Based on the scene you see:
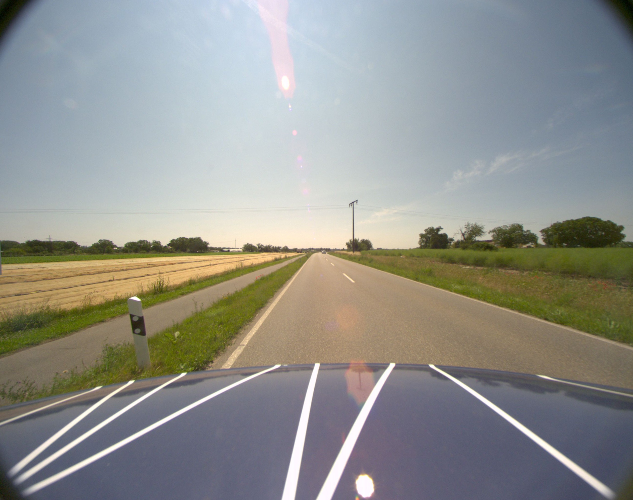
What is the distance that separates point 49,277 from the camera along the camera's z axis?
2522cm

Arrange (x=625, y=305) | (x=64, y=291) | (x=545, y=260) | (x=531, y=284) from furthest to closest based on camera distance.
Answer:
(x=545, y=260)
(x=64, y=291)
(x=531, y=284)
(x=625, y=305)

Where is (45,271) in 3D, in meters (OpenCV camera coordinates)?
(-39.40, 2.81, 32.11)

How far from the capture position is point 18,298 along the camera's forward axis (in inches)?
495

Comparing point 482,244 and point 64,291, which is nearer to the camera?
point 64,291

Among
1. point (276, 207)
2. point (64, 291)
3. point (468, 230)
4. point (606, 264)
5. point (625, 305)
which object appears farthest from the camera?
point (468, 230)

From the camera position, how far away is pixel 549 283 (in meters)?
9.91

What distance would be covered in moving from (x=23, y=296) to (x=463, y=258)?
36002 millimetres

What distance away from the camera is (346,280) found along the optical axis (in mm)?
11966

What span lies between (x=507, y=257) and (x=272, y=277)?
21.1 metres

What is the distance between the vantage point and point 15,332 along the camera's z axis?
5.52m

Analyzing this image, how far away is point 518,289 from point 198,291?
15.1 meters

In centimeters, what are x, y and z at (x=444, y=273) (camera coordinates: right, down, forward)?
(808, 131, 1417)

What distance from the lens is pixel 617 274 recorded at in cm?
1175

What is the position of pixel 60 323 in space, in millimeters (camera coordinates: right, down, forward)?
(-7498, 2084, 6489)

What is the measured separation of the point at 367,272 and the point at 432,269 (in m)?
4.71

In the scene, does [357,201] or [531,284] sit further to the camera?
[357,201]

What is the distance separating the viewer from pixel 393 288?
9.54 meters

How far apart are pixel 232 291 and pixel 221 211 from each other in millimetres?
33870

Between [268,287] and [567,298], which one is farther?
[268,287]

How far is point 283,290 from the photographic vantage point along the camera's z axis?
929 cm

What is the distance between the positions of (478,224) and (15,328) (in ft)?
261

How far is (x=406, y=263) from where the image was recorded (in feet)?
72.9
